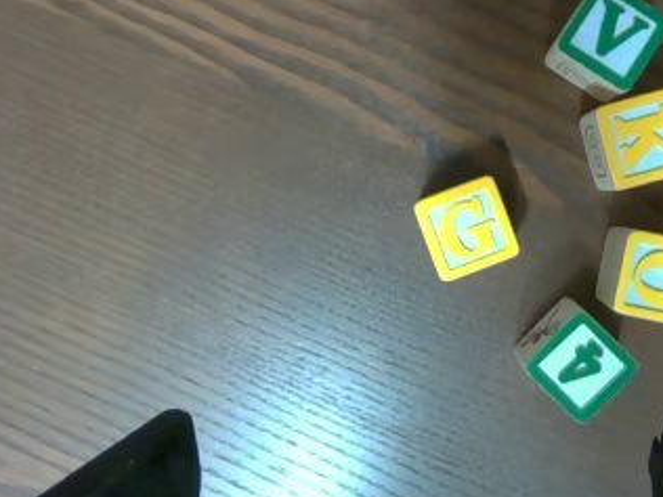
Q1. what's the real distance the spot at pixel 252,17 to the spot at pixel 347,70
Give it in centimeters.
A1. 4.3 centimeters

Q2. what's the real distance the spot at pixel 429,34 to the spot at pixel 361,376
Give it in centimeters.
A2. 13.8 centimeters

Q3. what's the real distance the spot at pixel 380,120 to the spot at pixel 3,319
Give it in centimeters.
A3. 17.4 centimeters

Q4. Could you estimate how far the spot at pixel 252,17 is from the camera, in centimeters?
A4. 27.1 centimeters

Q5. How far from the camera would you say the spot at pixel 349,133 is, in centimeters?
A5. 26.9 centimeters

